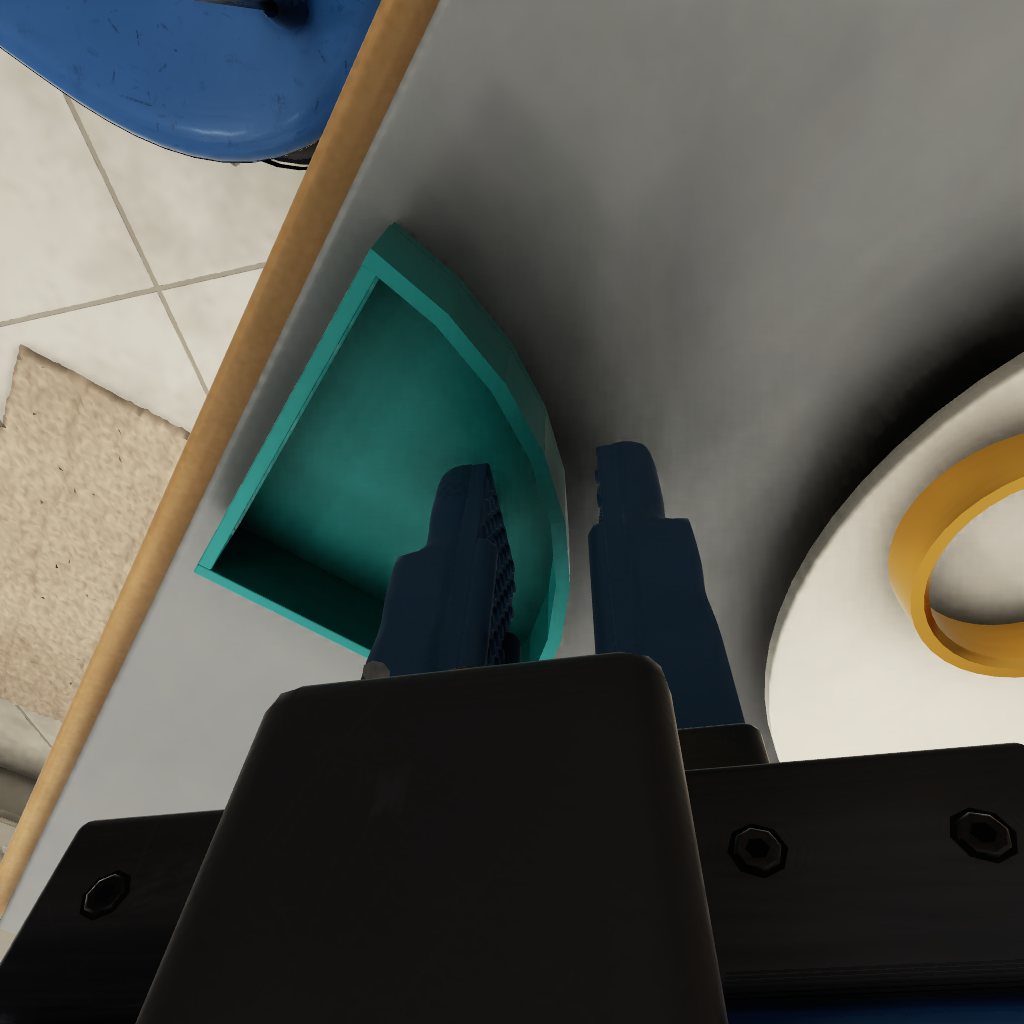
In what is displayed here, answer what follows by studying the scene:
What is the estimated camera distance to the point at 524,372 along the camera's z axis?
15.6 centimetres

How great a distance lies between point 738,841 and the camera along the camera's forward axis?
0.210 feet

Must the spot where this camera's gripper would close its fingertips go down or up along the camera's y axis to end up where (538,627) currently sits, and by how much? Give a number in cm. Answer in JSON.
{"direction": "down", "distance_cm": 2.9}

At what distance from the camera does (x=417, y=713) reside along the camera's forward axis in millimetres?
54

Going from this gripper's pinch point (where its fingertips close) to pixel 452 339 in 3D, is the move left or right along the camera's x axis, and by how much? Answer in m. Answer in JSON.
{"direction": "left", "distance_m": 0.019}

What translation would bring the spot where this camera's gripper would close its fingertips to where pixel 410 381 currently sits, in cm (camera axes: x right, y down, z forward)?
(-3.0, -2.7, 0.0)

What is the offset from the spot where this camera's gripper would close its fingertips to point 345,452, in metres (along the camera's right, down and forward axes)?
(-0.046, -0.013, 0.010)

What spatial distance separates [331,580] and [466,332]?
0.261 feet

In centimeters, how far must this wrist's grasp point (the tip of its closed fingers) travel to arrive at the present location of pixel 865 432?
7.1

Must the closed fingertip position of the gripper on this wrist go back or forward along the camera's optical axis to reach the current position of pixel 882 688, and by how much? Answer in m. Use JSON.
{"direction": "forward", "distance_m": 0.020}

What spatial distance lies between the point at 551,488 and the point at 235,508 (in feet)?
0.22

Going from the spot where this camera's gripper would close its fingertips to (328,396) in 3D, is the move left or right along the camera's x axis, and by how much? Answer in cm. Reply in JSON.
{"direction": "left", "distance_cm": 4.8}

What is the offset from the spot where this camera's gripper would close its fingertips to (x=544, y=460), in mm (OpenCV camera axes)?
(-2, -10, -12)

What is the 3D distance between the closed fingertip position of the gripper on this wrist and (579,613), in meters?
0.05

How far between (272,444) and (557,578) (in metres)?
0.07

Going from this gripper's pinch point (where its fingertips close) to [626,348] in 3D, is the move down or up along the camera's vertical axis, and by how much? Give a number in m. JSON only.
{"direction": "up", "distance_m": 0.034}

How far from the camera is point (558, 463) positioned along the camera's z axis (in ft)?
0.54

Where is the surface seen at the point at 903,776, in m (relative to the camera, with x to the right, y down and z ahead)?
(0.035, 0.023, 0.066)

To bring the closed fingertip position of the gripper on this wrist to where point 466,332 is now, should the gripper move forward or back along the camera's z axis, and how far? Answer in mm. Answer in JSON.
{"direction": "back", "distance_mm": 24}

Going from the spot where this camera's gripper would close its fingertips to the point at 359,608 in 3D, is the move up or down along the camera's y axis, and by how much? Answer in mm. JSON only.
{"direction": "down", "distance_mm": 24}
